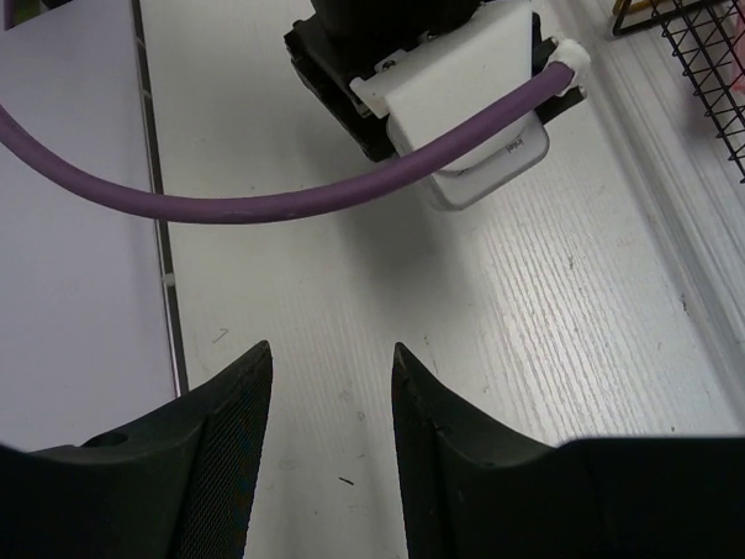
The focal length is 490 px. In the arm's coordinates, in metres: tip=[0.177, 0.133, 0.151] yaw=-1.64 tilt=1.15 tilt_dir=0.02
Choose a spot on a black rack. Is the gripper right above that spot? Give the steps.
Black rack: pixel (699, 25)
Where the gripper would land: (388, 390)
Offset right in the picture ≈ 0.195 m
Offset up in the picture ≈ 0.214 m
Picture right, in the arm's axes = (cos(yaw), sin(yaw)) = (cos(-1.64), sin(-1.64)) = (-0.069, -0.998)
Picture up, in the arm's axes = (-sin(yaw), cos(yaw)) = (0.998, -0.069)
Move = offset right * picture right + offset up * picture up = 0.195 * (-0.069, -0.998) + 0.214 * (0.998, -0.069) = (0.200, -0.209) m
Goal = tip + move = (0.177, 0.133) + (0.200, -0.209) = (0.377, -0.076) m
Length of the move = sqrt(0.200^2 + (-0.209)^2) = 0.289 m
Lined up (within 0.02 m)? 0.289 >= 0.02, so no
